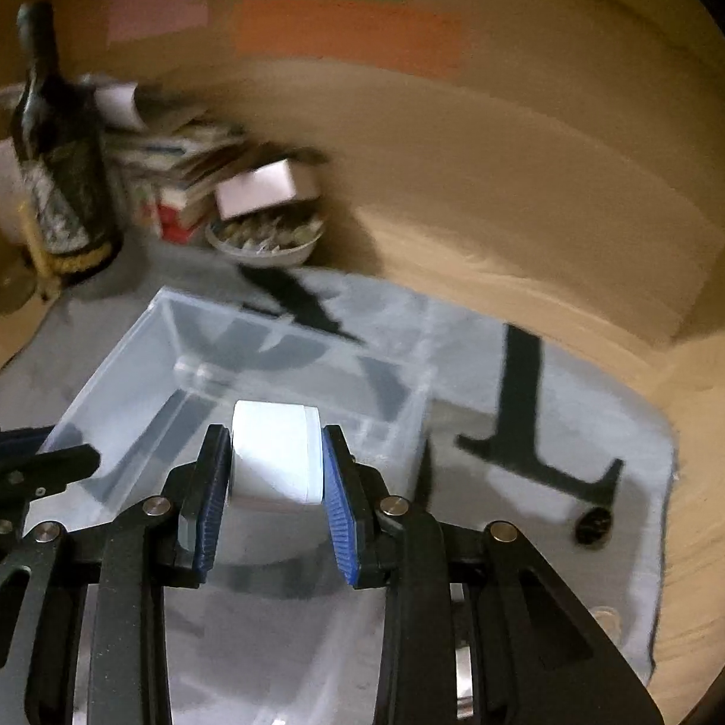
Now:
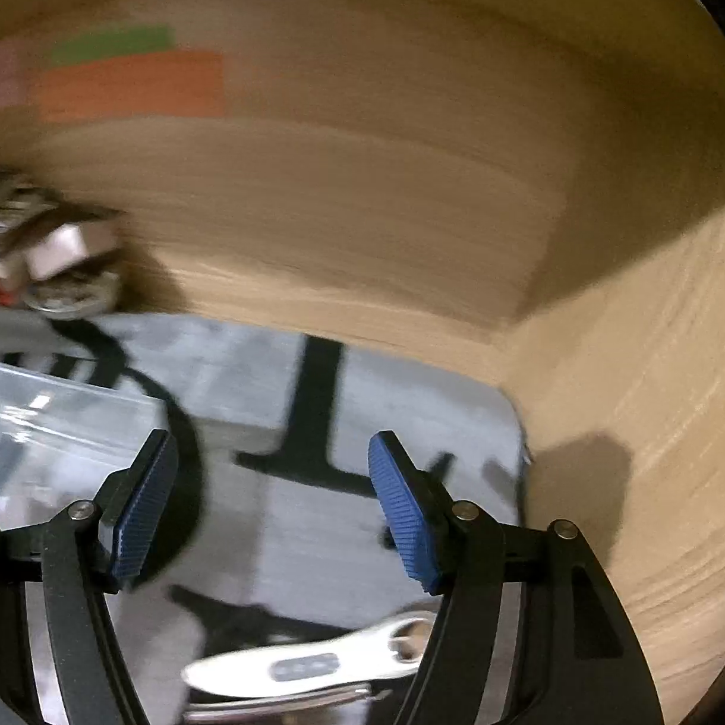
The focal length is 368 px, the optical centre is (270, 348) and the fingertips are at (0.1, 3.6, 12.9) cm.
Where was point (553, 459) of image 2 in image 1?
[696, 479]
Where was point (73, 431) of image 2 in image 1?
[275, 393]
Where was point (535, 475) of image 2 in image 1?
[679, 493]
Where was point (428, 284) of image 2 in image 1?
[613, 292]
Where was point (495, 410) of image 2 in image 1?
[656, 425]
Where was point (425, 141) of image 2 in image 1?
[631, 155]
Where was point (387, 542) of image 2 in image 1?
[578, 538]
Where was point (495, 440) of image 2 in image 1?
[654, 454]
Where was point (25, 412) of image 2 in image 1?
[213, 364]
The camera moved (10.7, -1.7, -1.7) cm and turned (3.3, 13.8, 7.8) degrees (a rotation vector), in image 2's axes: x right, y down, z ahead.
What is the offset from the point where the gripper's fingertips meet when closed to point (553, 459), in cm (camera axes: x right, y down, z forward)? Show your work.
Same point in image 1: (696, 479)
Lens distortion: too large to triangulate
Depth: about 21.3 cm
Right of the camera: about 22.0 cm
Down from the camera: about 8.6 cm
Offset = (right, down, depth) - fingertips = (22.0, 8.6, 21.3) - (0.1, 3.6, 12.9) = (21.9, 5.0, 8.4) cm
Between the fingers? no
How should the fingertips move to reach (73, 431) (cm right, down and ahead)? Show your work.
Same point in image 1: (275, 393)
Lens distortion: too large to triangulate
Depth: about 24.7 cm
Right of the camera: about -15.1 cm
Down from the camera: about 6.3 cm
Offset = (right, down, depth) - fingertips = (-15.1, 6.3, 24.7) - (0.1, 3.6, 12.9) = (-15.2, 2.7, 11.8) cm
Between the fingers? no
